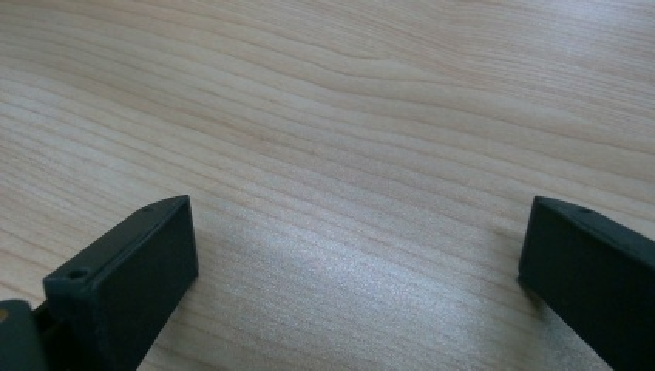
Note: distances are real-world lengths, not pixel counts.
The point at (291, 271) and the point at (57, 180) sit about 9 centimeters from each other.
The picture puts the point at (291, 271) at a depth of 10 centimeters.
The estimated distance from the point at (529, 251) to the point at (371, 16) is 11 centimeters.
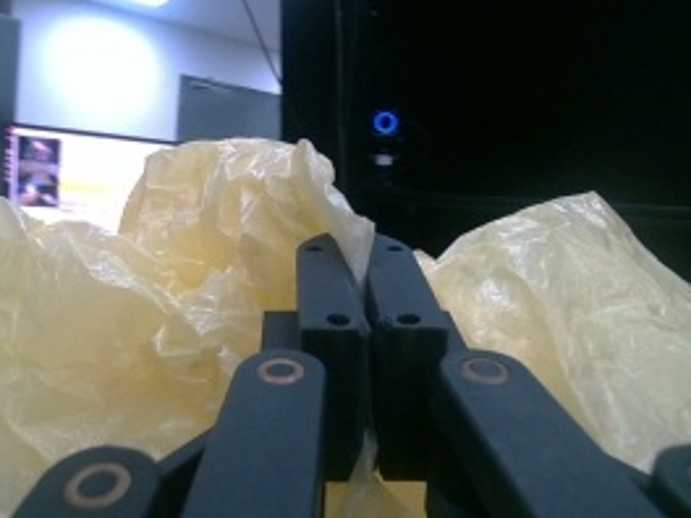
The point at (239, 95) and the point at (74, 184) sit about 337 centimeters from each other.
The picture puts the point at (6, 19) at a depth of 188 centimeters.
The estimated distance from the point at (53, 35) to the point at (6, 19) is 196 centimeters.
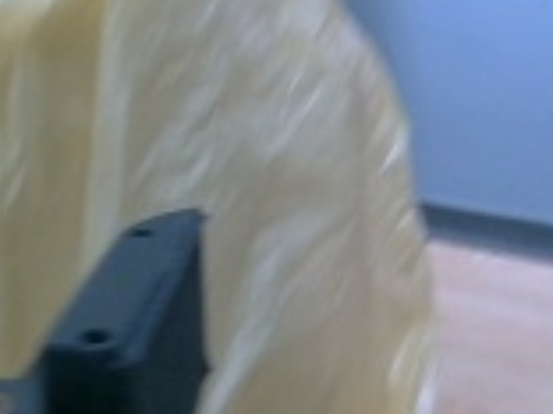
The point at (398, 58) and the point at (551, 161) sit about 46 centimeters from each other.
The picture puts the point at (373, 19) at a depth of 190 centimeters.
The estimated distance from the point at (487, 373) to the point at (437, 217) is 155 centimeters.
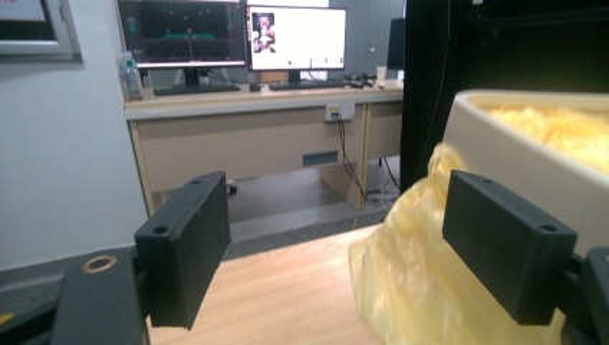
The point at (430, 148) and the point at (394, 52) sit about 104 centimeters from each other.
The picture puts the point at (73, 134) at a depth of 124 centimeters.
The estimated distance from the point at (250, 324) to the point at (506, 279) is 40 centimeters.
